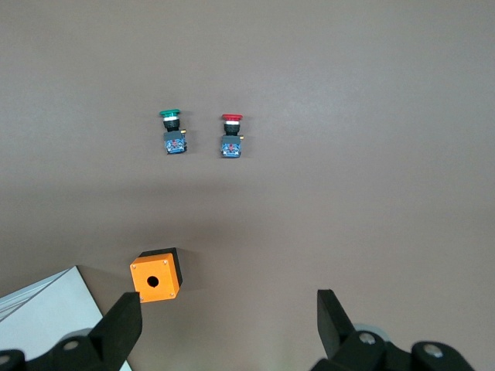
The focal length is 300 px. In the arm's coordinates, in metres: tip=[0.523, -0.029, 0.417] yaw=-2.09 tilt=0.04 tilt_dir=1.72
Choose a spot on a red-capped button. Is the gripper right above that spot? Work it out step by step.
Red-capped button: pixel (231, 137)
Spot straight below the gripper: (248, 186)
Error right in the picture: about -0.029 m
Error up in the picture: about 0.094 m
Picture right, in the arm's axes = (cos(yaw), sin(yaw)) = (cos(-2.09), sin(-2.09)) = (-0.496, -0.868)
Picture up, in the arm's axes = (-sin(yaw), cos(yaw)) = (0.868, -0.496)
Move = error right * picture right + error up * picture up = -0.029 * (-0.496, -0.868) + 0.094 * (0.868, -0.496) = (0.096, -0.021) m
Target = tip + move = (0.523, -0.029) + (0.096, -0.021) = (0.619, -0.050) m
Distance to move = sqrt(0.096^2 + (-0.021)^2) = 0.098 m
Lined up (within 0.02 m)? 0.098 >= 0.02, so no
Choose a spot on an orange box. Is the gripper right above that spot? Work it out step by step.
Orange box: pixel (155, 276)
Spot straight below the gripper: (248, 186)
Error right in the picture: about -0.174 m
Error up in the picture: about -0.157 m
Picture right, in the arm's axes = (cos(yaw), sin(yaw)) = (cos(-2.09), sin(-2.09)) = (-0.496, -0.868)
Picture up, in the arm's axes = (-sin(yaw), cos(yaw)) = (0.868, -0.496)
Move = error right * picture right + error up * picture up = -0.174 * (-0.496, -0.868) + (-0.157) * (0.868, -0.496) = (-0.050, 0.229) m
Target = tip + move = (0.523, -0.029) + (-0.050, 0.229) = (0.473, 0.200) m
Distance to move = sqrt((-0.050)^2 + 0.229^2) = 0.234 m
Lined up (within 0.02 m)? 0.234 >= 0.02, so no
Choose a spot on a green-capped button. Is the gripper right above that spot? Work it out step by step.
Green-capped button: pixel (172, 131)
Spot straight below the gripper: (248, 186)
Error right in the picture: about -0.135 m
Error up in the picture: about 0.106 m
Picture right, in the arm's axes = (cos(yaw), sin(yaw)) = (cos(-2.09), sin(-2.09)) = (-0.496, -0.868)
Picture up, in the arm's axes = (-sin(yaw), cos(yaw)) = (0.868, -0.496)
Move = error right * picture right + error up * picture up = -0.135 * (-0.496, -0.868) + 0.106 * (0.868, -0.496) = (0.159, 0.065) m
Target = tip + move = (0.523, -0.029) + (0.159, 0.065) = (0.682, 0.036) m
Distance to move = sqrt(0.159^2 + 0.065^2) = 0.172 m
Lined up (within 0.02 m)? 0.172 >= 0.02, so no
